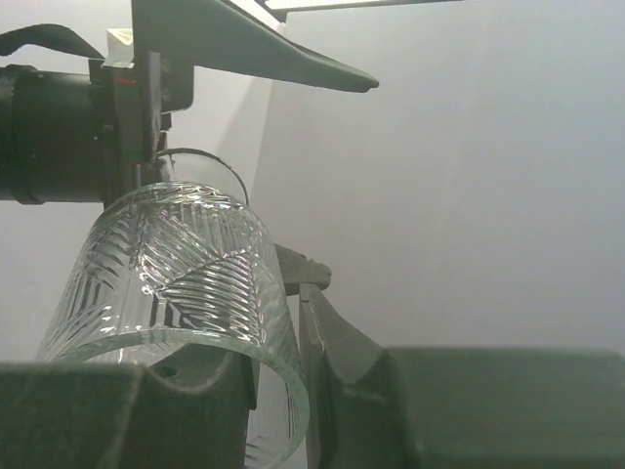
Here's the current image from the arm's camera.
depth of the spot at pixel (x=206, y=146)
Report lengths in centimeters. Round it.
Approx. 75 cm
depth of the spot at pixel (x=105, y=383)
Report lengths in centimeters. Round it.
Approx. 3 cm
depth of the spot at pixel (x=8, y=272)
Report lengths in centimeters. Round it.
Approx. 49 cm
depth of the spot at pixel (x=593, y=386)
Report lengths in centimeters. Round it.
Approx. 3 cm
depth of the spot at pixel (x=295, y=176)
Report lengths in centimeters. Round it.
Approx. 84 cm
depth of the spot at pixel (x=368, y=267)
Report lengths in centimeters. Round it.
Approx. 76 cm
